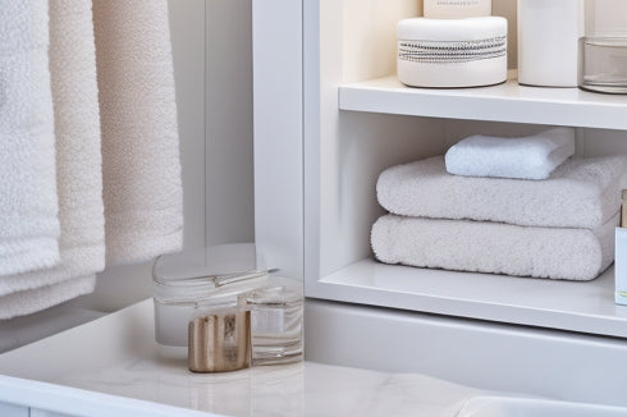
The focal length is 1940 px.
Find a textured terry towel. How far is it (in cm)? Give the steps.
Position in the image: (508, 195)
Endpoints: (378, 195), (626, 187)
Apparent span = sqrt((626 - 378)^2 + (195 - 187)^2) = 248 px
Real span: about 26.4 cm
Depth = focal length * real span / apparent span = 1940 * 26.4 / 248 = 206.5 cm
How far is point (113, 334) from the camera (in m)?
2.038
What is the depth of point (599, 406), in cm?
191.9
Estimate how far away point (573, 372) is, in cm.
196.2
